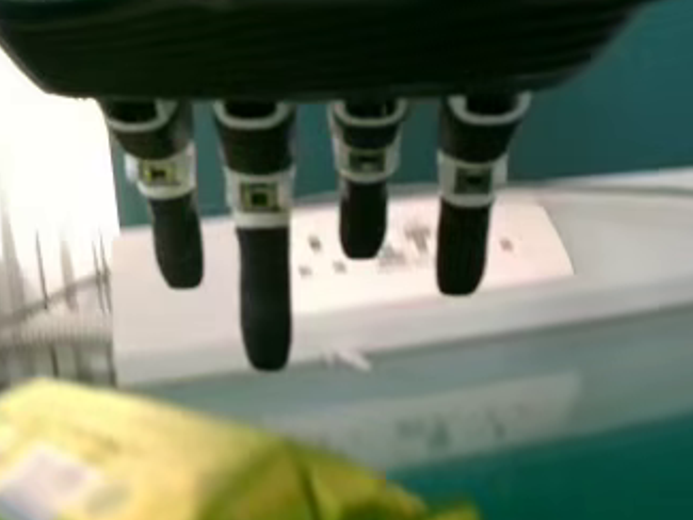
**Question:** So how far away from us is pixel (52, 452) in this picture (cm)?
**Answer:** I'd say 13.9 centimetres.

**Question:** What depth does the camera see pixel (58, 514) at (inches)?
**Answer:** Roughly 4.6 inches.

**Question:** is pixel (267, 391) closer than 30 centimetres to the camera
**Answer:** Nope

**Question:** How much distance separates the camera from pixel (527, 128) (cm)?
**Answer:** Its depth is about 61.0 centimetres.

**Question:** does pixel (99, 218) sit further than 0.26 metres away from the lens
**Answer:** Yep

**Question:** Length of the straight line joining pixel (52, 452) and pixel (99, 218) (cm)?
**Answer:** That's roughly 46.2 centimetres.

